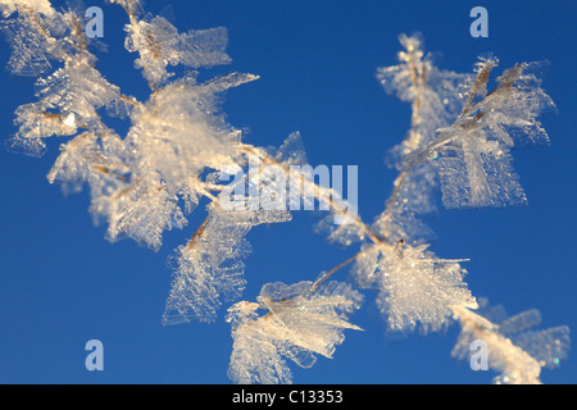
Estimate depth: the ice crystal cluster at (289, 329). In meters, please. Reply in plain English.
The scene depth at the ice crystal cluster at (289, 329) is 0.08 metres.
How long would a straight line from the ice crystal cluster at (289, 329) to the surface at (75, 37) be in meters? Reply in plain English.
The ice crystal cluster at (289, 329) and the surface at (75, 37) sit about 0.04 metres from each other.
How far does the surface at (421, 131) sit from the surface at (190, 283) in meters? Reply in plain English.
The 3D distance between the surface at (190, 283) and the surface at (421, 131) comes to 0.03 metres.
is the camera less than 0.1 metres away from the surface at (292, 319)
Yes.
